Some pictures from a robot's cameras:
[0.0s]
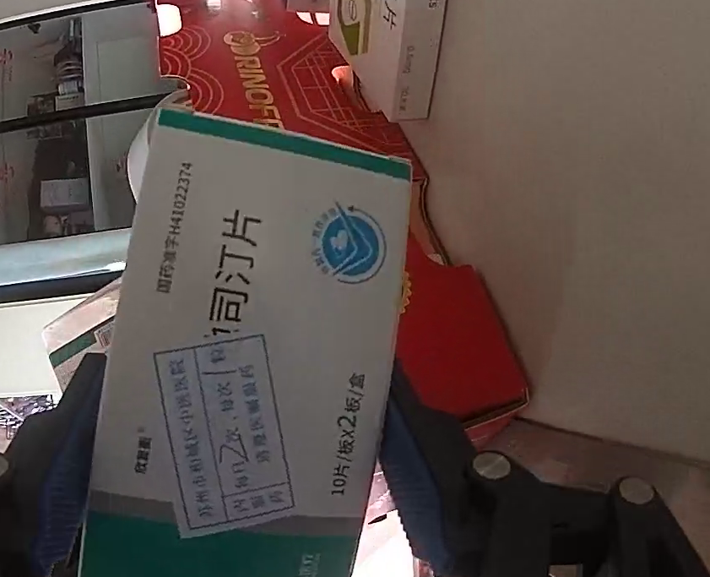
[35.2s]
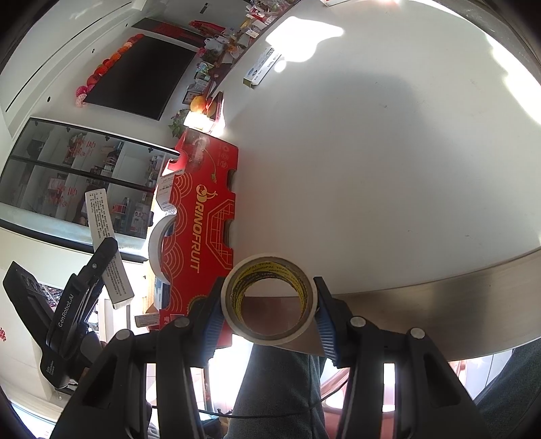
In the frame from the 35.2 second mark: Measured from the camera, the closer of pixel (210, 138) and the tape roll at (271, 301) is the tape roll at (271, 301).
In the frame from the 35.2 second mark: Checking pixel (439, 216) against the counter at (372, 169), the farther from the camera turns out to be the counter at (372, 169).
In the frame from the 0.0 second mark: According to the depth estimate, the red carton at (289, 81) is 21 cm from the camera.
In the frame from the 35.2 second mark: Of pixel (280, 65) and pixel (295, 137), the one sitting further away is pixel (280, 65).
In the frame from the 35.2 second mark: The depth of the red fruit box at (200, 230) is 24 cm.
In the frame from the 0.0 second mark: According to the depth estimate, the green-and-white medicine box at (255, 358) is 11 cm from the camera.
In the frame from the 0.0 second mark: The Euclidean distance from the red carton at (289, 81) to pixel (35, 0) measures 231 cm.
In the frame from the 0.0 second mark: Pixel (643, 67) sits 8 cm from the camera.
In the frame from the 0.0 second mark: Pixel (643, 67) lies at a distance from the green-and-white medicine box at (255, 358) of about 10 cm.
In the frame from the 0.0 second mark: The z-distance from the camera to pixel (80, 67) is 163 cm.
